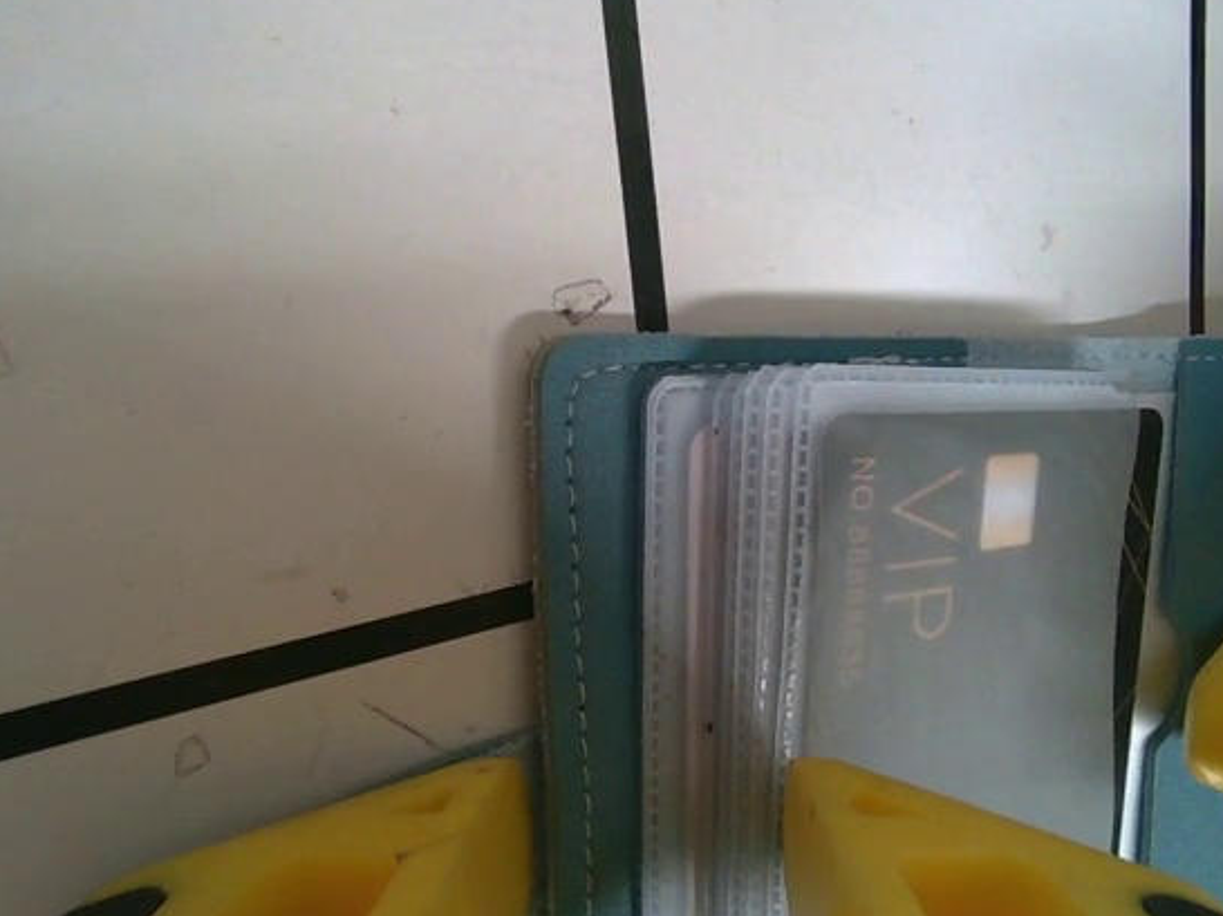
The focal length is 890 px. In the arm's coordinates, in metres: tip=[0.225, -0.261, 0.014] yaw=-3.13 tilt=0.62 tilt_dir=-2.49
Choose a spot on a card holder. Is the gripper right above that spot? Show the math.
Card holder: at (576, 675)
Spot straight below the gripper: (649, 798)
Offset right in the image ≈ -0.008 m
Offset up in the image ≈ 0.013 m
Image right, in the arm's axes = (cos(yaw), sin(yaw)) = (cos(-3.13), sin(-3.13)) = (-1.000, -0.012)
Image up, in the arm's axes = (-sin(yaw), cos(yaw)) = (0.012, -1.000)
Move = offset right × image right + offset up × image up = -0.008 × (-1.000, -0.012) + 0.013 × (0.012, -1.000) = (0.008, -0.013) m
Target = tip + move = (0.225, -0.261) + (0.008, -0.013) = (0.233, -0.274) m
Distance to move = √(0.008² + (-0.013)²) = 0.015 m
Lined up (within 0.02 m)? 0.015 < 0.02, so yes
